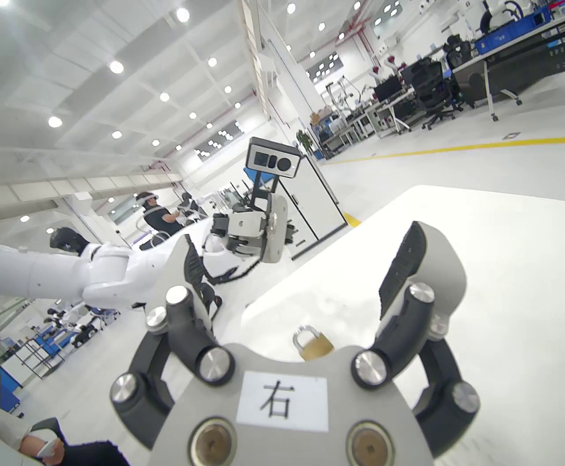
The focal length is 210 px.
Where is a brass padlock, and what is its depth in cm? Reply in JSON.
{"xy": [318, 347], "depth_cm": 30.6}
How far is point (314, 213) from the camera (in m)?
2.159
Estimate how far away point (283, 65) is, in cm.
466.3
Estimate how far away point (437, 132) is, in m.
3.134
